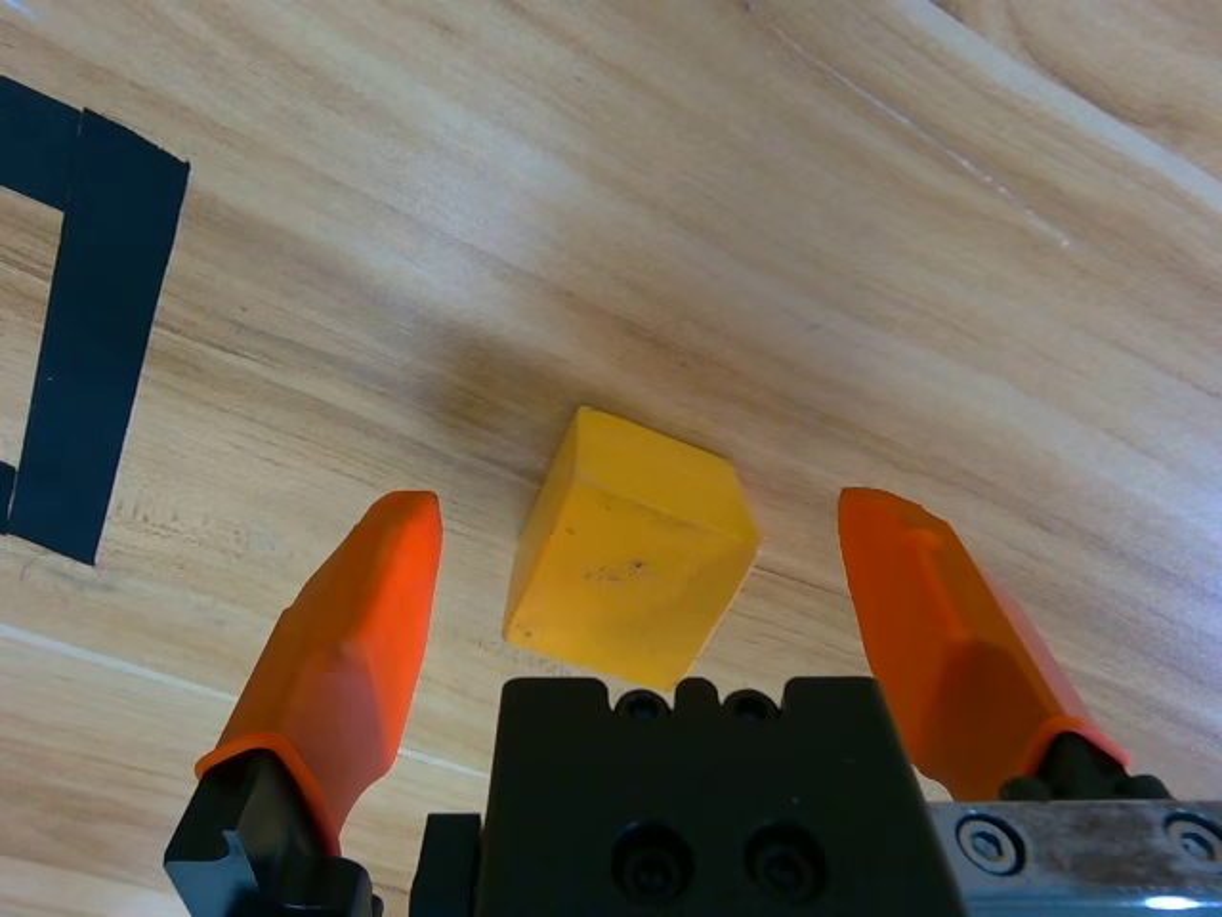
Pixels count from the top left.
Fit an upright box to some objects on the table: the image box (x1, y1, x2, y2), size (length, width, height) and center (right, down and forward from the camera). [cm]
1. yellow block: [506, 407, 760, 690]; [4.0, 3.9, 4.1]; [0.2, 1.6, 16.1] cm

